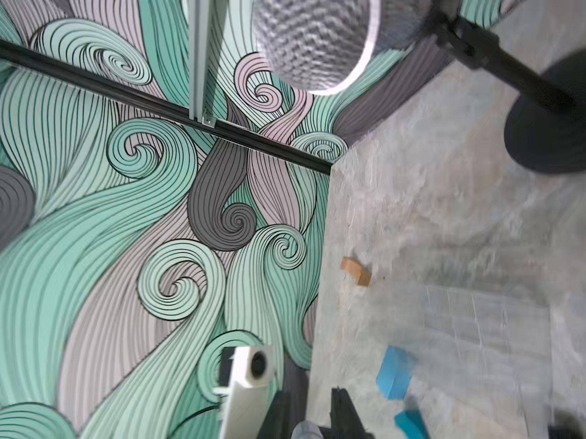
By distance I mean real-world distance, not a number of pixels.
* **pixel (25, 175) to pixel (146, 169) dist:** 7.7 inches
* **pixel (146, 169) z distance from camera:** 22.8 inches
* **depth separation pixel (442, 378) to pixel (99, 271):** 8.8 inches
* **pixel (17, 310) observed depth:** 17.9 inches
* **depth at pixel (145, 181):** 22.7 inches
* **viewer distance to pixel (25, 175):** 19.6 inches
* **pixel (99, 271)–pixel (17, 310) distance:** 4.7 inches
